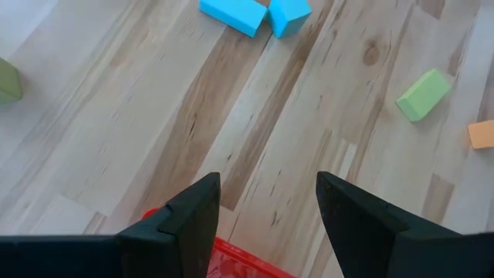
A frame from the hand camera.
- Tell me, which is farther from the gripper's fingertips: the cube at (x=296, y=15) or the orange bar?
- the orange bar
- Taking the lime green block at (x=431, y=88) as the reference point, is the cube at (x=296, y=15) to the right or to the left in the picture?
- left
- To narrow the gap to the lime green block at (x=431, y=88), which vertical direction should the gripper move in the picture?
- up
